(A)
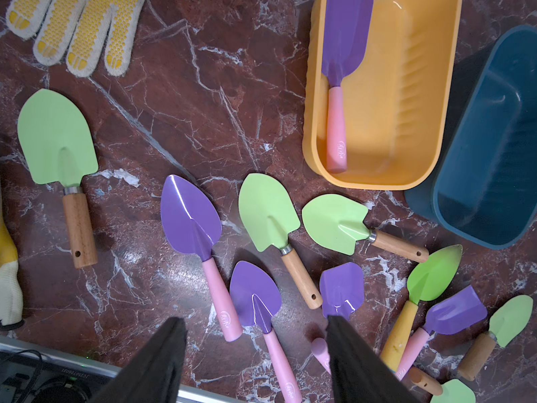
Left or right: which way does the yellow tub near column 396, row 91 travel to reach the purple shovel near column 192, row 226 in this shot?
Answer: left
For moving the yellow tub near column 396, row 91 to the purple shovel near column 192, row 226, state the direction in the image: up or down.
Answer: down
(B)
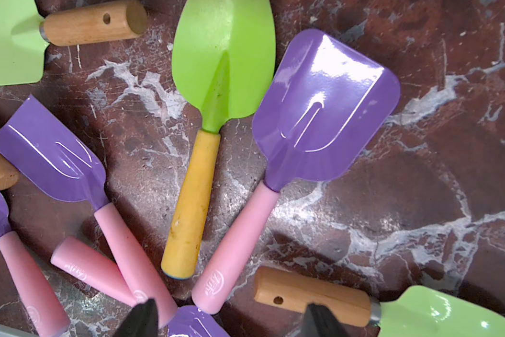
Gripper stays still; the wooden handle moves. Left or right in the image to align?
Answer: right
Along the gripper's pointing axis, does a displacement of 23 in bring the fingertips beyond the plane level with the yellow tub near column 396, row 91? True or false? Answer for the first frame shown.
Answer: True.
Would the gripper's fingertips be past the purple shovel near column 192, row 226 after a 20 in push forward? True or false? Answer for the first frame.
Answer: True.
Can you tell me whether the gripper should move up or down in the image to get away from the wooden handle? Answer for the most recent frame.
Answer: down
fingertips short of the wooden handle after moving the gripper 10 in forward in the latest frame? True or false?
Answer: False.
